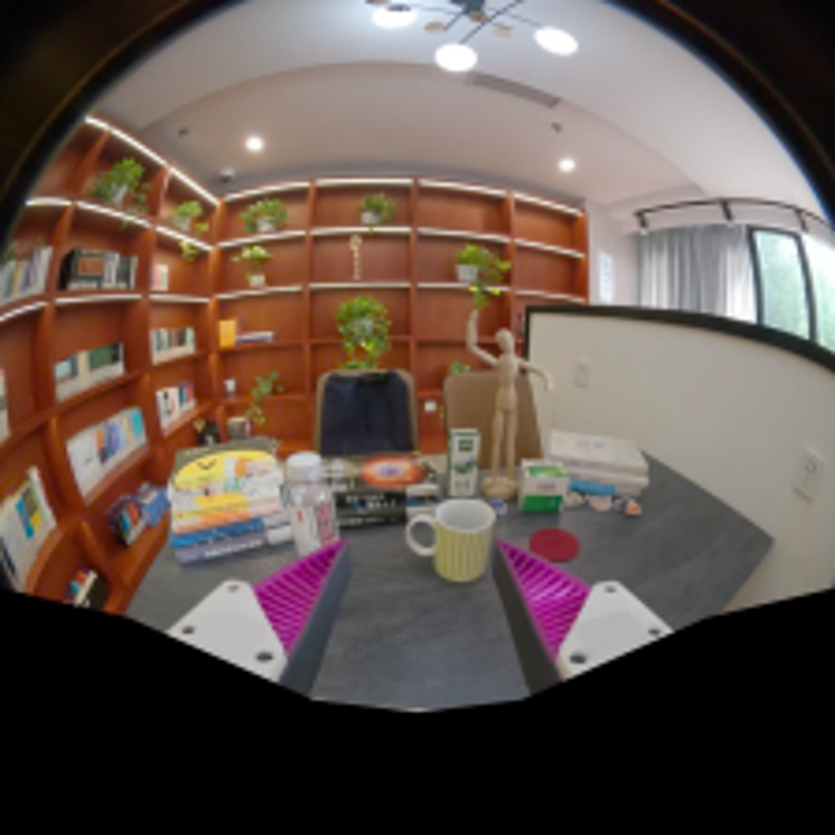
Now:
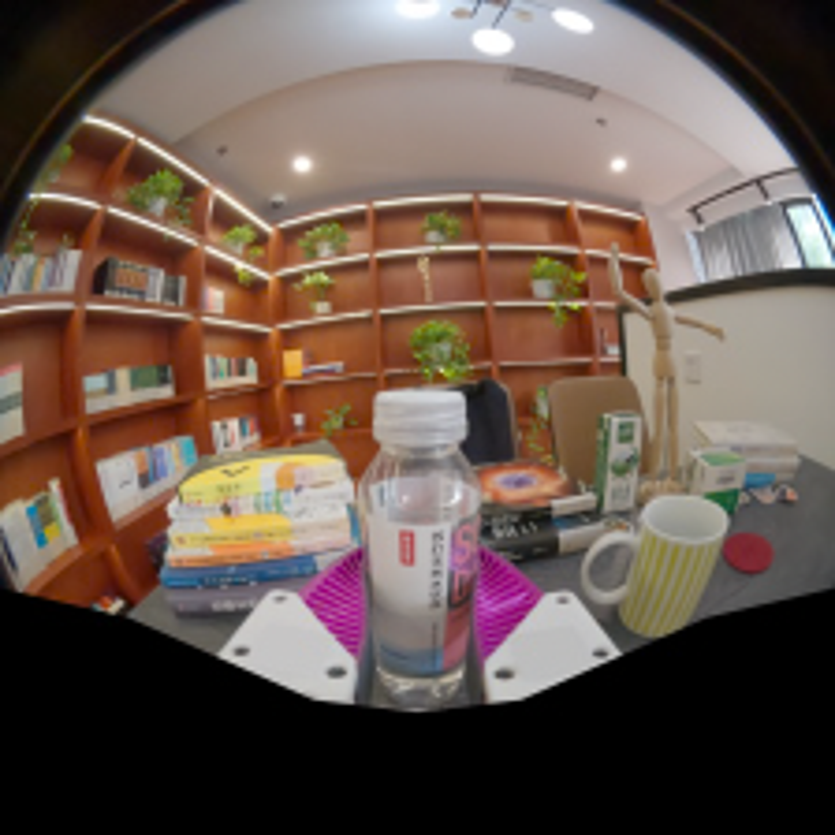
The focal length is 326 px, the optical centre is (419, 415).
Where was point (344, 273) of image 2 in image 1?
[281, 247]
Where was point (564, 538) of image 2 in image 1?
[411, 512]
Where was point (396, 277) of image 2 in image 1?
[329, 253]
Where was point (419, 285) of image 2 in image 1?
[349, 262]
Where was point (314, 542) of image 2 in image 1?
[262, 509]
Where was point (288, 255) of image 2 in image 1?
[231, 228]
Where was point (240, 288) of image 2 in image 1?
[183, 262]
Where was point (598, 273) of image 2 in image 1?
[525, 262]
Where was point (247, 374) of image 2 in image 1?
[186, 344]
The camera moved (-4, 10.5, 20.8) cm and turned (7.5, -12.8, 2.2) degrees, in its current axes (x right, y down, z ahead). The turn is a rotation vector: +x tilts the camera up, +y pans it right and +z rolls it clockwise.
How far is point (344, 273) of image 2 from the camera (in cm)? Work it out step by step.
Match in image 1: (281, 247)
Lens distortion: too large to triangulate
Depth by eye ≈ 235.6 cm
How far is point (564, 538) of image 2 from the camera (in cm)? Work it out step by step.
Match in image 1: (411, 512)
Lens distortion: too large to triangulate
Depth by eye ≈ 30.0 cm
